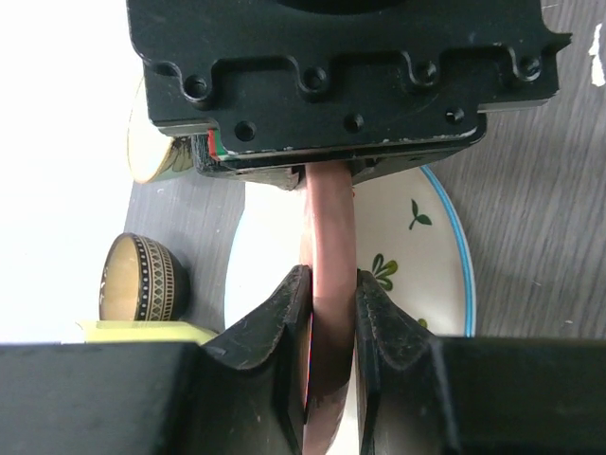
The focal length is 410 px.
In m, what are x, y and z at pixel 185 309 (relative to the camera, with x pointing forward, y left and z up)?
(0.415, 0.116, -0.081)

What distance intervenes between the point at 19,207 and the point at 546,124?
60.6 cm

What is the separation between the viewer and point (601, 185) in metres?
0.154

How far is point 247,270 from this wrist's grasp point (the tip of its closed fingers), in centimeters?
18.1

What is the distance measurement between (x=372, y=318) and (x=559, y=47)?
0.225ft

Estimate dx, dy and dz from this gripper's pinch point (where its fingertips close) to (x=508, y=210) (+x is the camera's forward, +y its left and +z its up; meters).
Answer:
(0.033, -0.085, 0.026)

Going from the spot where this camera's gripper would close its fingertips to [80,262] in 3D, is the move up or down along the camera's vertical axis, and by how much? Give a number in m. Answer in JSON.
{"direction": "down", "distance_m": 0.031}

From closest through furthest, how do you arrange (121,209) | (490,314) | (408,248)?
1. (490,314)
2. (408,248)
3. (121,209)

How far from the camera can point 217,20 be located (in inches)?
2.80

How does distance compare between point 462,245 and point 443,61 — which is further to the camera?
point 462,245

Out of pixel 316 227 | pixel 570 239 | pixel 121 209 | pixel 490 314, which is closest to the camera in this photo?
pixel 316 227

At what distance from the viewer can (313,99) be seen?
75mm

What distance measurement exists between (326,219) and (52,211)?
57.3cm

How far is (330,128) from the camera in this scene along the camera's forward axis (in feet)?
0.253

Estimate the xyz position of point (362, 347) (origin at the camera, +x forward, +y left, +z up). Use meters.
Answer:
(0.102, -0.015, -0.030)

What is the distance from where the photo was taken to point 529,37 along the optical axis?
2.86 inches

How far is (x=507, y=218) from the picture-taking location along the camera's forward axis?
7.16 inches

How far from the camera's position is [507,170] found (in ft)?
0.606

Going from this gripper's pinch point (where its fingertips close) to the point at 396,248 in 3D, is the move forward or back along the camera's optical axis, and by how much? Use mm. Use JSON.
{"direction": "forward", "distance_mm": 74}

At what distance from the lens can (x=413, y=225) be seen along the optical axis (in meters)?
0.214

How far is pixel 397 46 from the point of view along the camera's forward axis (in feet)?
0.238

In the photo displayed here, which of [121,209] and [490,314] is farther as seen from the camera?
[121,209]

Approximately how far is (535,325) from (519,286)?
18mm

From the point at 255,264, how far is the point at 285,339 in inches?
9.08

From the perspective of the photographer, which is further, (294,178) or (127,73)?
(127,73)

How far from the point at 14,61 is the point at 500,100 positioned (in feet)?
2.008

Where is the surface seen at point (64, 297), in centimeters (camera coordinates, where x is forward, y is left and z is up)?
(60.5, 33.6, -9.9)
